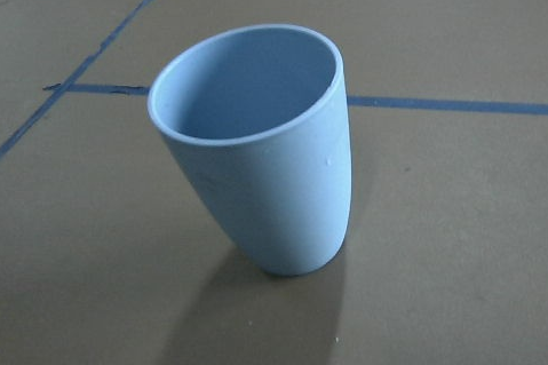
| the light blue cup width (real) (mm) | 72 |
